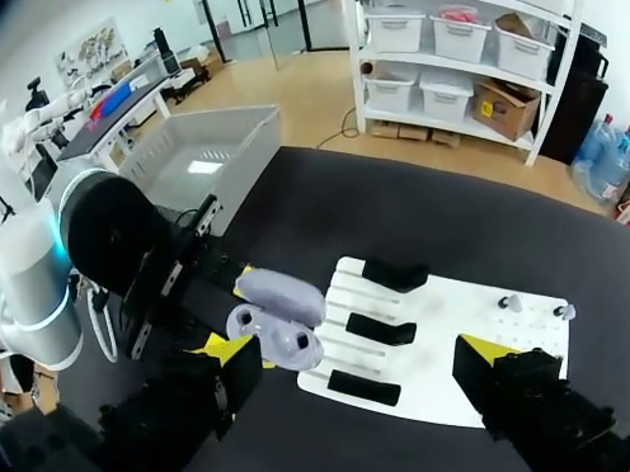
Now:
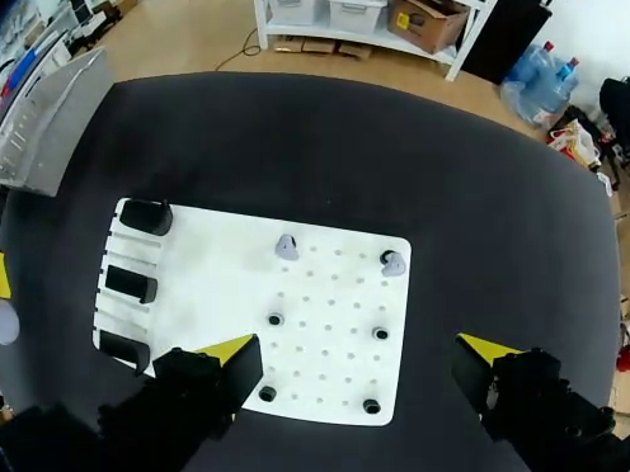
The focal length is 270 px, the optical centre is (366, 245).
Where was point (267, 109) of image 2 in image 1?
[461, 204]
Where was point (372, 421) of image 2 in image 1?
hidden
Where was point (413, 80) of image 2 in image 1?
[499, 167]
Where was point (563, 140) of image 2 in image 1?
[629, 212]
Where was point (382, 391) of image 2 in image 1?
hidden
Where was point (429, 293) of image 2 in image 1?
[578, 335]
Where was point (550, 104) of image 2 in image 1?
[615, 178]
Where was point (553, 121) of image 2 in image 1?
[619, 194]
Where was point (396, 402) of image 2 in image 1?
hidden
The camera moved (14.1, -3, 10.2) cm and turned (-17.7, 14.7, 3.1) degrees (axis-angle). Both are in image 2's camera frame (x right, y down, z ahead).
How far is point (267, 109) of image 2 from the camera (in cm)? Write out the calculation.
In image 1: (461, 204)
Lens distortion: too large to triangulate
Depth by eye ≈ 24.4 cm
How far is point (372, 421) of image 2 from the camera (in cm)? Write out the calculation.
In image 1: hidden, so can't triangulate
Depth by eye ≈ 18.1 cm
